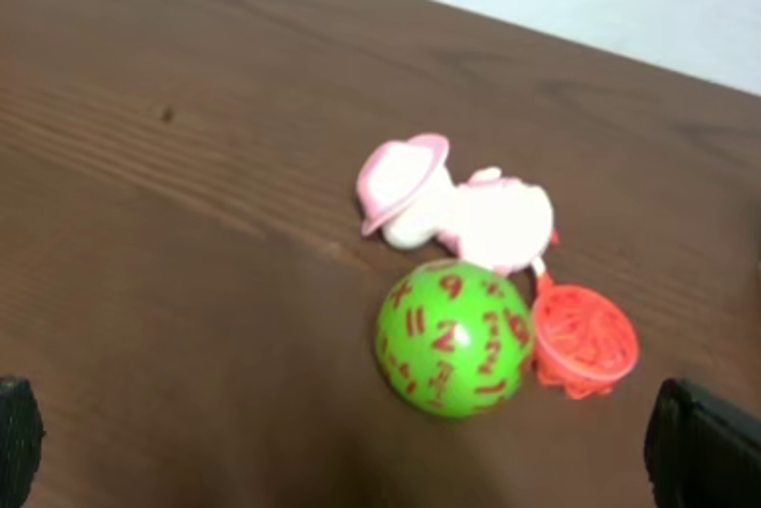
### Sideways bump of the soft pink toy with the gripper: leading edge is right or left, camera view?
Right.

### Suppose the picture is drawn on a screen starting at its bottom row. Which shows up first, the green numbered ball or the soft pink toy?
The green numbered ball.

